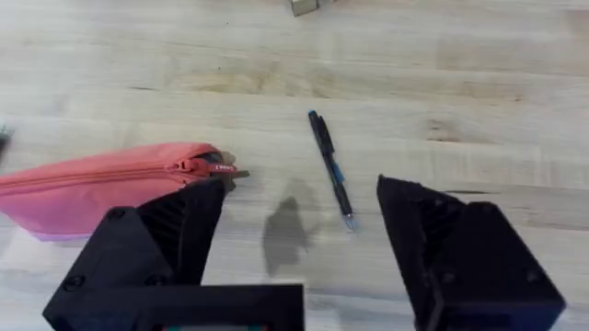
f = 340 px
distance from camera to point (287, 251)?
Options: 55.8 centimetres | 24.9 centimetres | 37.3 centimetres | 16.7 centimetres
37.3 centimetres
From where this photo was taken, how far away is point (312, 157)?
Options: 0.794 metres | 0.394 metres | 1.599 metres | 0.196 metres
0.394 metres
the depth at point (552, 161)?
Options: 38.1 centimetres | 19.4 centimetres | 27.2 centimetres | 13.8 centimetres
38.1 centimetres
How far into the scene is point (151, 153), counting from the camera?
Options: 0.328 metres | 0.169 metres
0.328 metres
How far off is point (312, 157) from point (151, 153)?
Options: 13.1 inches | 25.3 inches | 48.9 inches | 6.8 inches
6.8 inches
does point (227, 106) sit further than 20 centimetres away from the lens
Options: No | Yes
Yes
